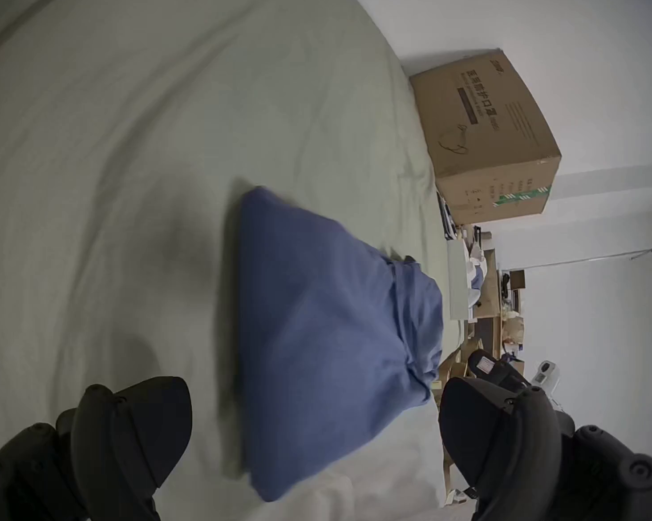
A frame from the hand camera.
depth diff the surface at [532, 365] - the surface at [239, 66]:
78.7 in
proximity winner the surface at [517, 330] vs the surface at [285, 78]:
the surface at [285, 78]
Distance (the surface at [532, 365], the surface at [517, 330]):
28.5 in
